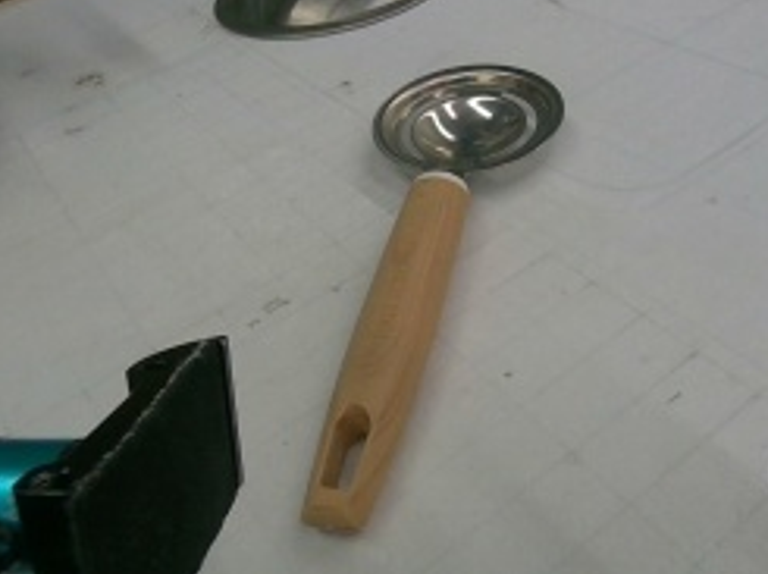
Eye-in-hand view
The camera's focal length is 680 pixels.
between the scoop at pixel (474, 114) and the handle at pixel (377, 384) which is further from camera

Probably the scoop.

Not the length, the width: how wide is the handle at pixel (377, 384)?

0.8 inches or so.

Can you estimate how far the handle at pixel (377, 384) is from the scoop at pixel (474, 114)?

I get 5.7 inches.

